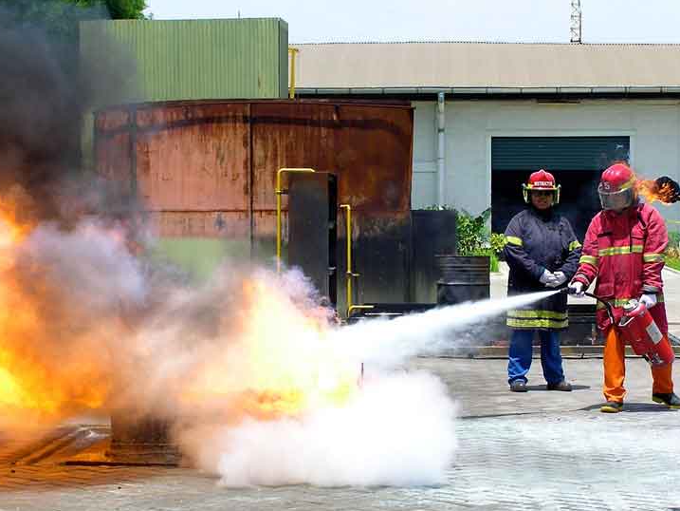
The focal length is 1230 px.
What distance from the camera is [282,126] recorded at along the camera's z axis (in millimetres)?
16018

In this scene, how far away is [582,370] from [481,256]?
2.57 meters

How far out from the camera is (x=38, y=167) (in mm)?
8999

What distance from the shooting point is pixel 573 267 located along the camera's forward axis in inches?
446

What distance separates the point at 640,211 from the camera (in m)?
10.4

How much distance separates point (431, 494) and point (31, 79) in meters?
4.35

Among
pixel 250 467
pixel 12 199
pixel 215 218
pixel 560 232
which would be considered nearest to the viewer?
pixel 250 467

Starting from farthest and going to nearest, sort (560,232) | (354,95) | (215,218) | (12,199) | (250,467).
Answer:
1. (354,95)
2. (215,218)
3. (560,232)
4. (12,199)
5. (250,467)

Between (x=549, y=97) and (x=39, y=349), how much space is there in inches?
1120

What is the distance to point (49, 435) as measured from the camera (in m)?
9.16

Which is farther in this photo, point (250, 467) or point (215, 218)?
point (215, 218)

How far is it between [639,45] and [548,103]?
688 cm

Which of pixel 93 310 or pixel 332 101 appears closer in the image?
pixel 93 310

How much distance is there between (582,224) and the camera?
38349mm

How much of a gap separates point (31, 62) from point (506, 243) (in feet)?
15.7

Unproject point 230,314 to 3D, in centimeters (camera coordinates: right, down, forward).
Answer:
(-71, 39, 801)

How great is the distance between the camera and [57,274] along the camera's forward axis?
8523 mm

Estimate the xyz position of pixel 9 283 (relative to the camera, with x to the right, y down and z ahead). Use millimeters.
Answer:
(-2360, 200, 8799)

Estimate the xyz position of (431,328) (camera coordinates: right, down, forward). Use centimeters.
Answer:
(70, 55, 932)

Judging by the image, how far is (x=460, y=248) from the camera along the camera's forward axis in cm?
3201

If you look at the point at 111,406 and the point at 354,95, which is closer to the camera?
the point at 111,406

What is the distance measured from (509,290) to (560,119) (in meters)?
25.0

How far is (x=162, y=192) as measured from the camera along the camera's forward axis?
1594 centimetres
